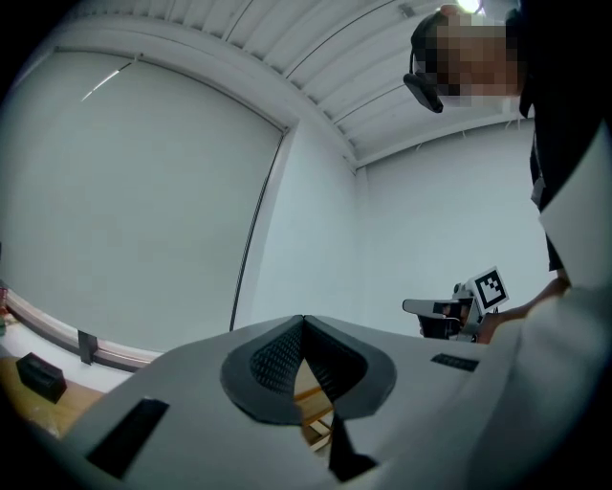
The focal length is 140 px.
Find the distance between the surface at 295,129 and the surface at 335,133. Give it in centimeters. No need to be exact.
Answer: 53 cm.
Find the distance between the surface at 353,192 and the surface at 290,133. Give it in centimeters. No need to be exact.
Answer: 96 cm.
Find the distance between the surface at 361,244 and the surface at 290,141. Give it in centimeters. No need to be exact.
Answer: 122 cm.
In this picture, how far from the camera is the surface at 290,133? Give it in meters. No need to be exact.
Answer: 1.16 m.
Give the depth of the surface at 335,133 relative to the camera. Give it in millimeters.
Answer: 1374 mm.
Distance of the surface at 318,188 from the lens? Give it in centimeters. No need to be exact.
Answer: 118 cm.
